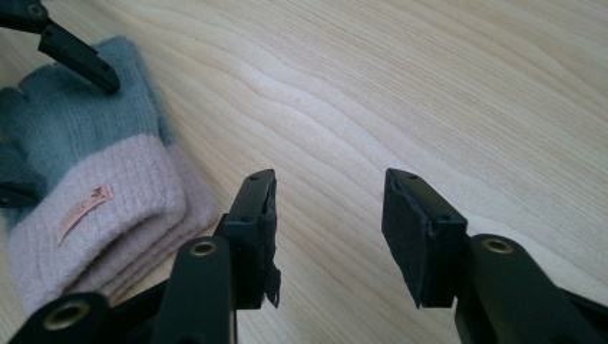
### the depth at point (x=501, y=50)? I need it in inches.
7.4 inches

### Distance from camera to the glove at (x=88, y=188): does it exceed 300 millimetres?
no

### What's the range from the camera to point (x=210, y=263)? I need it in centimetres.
6.3 centimetres

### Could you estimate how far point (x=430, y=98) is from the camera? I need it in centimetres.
18.0 centimetres

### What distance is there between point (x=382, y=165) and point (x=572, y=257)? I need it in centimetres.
9.6 centimetres

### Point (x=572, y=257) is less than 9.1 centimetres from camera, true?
no

